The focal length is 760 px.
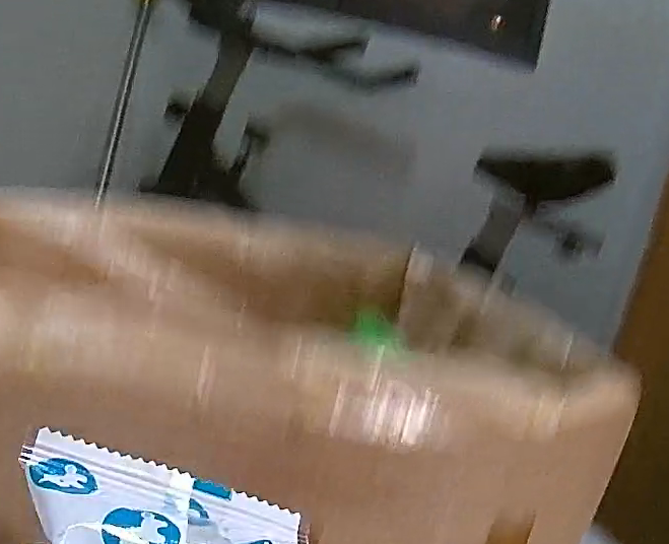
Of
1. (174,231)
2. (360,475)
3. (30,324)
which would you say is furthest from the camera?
(174,231)

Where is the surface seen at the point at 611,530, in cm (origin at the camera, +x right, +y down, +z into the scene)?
(37.9, 31.7, 91.3)

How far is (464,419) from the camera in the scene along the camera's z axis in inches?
10.17

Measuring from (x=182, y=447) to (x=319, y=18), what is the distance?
1.561m

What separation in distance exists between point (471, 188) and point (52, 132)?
0.882 metres

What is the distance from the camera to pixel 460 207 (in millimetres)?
1531

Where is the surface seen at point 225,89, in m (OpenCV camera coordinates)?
(-0.194, -0.348, 1.408)

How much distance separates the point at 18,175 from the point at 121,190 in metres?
0.311

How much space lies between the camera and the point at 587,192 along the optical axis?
1180mm

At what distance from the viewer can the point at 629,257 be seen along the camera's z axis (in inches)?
55.36

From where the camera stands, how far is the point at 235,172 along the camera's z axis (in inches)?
55.42

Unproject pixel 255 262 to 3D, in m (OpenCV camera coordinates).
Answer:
(-0.045, -0.005, 0.432)

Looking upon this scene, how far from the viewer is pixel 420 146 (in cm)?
155.1

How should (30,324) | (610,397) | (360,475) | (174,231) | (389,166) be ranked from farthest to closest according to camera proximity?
(389,166), (174,231), (610,397), (360,475), (30,324)

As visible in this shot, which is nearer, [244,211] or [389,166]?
[244,211]

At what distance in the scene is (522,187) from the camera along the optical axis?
47.81 inches

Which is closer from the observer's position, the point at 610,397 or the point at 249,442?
the point at 249,442

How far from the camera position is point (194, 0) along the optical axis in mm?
1273

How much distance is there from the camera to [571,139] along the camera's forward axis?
1.440 meters

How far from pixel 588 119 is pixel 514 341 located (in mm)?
1160

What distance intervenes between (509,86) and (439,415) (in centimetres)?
133.6

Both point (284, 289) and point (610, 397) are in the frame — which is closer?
point (610, 397)

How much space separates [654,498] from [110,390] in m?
0.876
